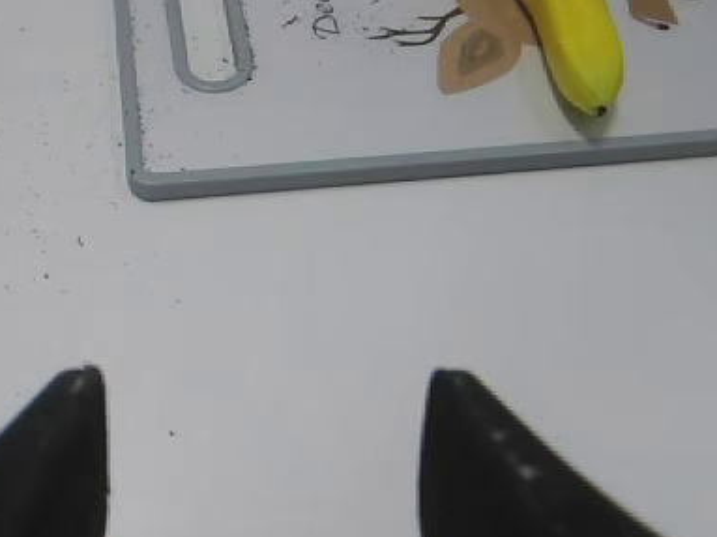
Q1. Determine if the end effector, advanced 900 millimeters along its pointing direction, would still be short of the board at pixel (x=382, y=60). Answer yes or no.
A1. no

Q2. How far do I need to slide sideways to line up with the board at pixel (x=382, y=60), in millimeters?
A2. right by 65

